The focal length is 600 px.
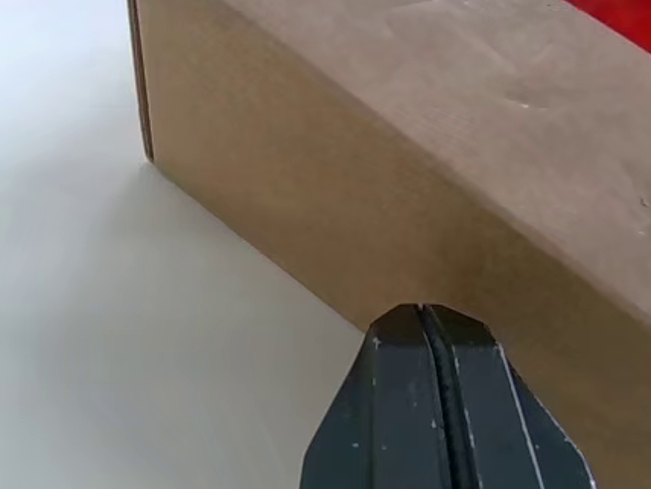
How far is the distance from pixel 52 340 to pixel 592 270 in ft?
0.332

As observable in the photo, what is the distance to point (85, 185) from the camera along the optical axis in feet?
0.458

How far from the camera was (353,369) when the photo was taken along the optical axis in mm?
75

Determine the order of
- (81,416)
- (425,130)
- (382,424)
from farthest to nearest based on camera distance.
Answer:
(81,416), (425,130), (382,424)

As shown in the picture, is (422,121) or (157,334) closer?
(422,121)

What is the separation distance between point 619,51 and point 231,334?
0.299 ft

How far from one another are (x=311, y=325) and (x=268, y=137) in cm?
4.5

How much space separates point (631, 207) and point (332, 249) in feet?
0.168

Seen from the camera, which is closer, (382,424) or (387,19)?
(382,424)

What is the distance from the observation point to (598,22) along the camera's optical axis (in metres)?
0.103

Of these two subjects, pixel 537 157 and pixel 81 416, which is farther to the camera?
pixel 81 416

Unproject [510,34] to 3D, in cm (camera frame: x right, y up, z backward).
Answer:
(3.0, 3.4, -9.7)

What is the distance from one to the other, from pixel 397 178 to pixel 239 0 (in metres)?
0.034

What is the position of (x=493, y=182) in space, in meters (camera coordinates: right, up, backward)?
(0.023, 0.009, -0.081)

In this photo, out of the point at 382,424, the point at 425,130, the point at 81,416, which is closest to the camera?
the point at 382,424

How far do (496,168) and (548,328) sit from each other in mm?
26

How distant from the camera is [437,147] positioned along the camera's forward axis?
82mm

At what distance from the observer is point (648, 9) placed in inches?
4.19

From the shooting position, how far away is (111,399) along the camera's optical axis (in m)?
0.117

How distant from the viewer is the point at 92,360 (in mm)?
120

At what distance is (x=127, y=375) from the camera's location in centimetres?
11.9

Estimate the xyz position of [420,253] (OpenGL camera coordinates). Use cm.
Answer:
(1.5, -0.2, -9.4)

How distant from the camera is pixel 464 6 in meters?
0.097
